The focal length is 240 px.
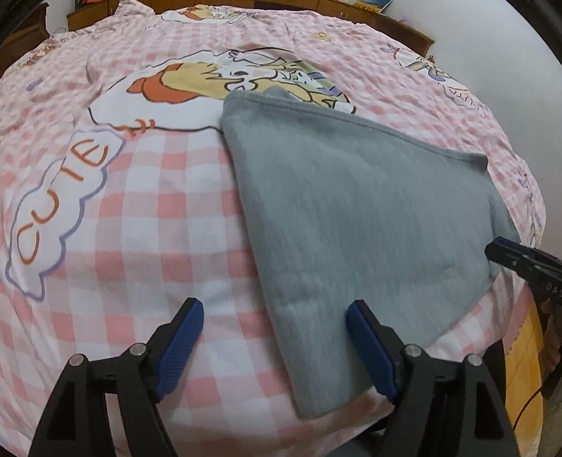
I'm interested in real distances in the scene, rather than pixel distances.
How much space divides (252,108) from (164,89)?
0.396 feet

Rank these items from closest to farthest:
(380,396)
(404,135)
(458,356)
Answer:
1. (380,396)
2. (458,356)
3. (404,135)

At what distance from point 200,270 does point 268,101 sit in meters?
0.13

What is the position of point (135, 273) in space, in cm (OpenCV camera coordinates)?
(-7.2, 2.2, 9.9)

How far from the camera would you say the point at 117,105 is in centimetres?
17.0

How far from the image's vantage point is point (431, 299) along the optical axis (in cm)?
12.8

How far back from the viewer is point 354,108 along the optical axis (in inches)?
9.33

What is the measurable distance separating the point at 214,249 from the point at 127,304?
5.5cm

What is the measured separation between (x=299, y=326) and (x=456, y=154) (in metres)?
0.27

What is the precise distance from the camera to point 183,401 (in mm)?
78

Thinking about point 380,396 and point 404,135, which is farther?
point 404,135

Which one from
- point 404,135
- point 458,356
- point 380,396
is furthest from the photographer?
point 404,135

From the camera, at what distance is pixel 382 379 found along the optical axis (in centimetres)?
6.7

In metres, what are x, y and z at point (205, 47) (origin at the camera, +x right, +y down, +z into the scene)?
(-0.127, -0.319, 0.301)

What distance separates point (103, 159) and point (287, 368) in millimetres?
169

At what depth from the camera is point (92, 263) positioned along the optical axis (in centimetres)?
9.2

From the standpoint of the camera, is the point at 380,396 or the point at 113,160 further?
the point at 113,160

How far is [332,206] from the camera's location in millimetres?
132

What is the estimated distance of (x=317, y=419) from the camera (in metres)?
0.09

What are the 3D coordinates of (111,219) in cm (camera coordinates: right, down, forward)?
(-9.2, -0.6, 10.3)

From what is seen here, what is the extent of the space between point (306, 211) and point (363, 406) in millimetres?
112

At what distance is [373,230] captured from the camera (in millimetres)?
133

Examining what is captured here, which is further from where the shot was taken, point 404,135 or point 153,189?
point 404,135
